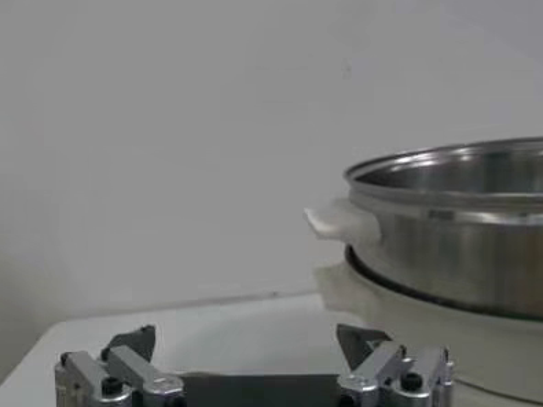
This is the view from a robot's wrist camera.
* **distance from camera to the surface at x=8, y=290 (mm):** 674
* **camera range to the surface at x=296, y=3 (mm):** 632
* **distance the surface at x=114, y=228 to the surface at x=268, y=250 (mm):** 239
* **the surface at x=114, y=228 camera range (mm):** 671
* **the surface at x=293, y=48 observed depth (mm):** 643
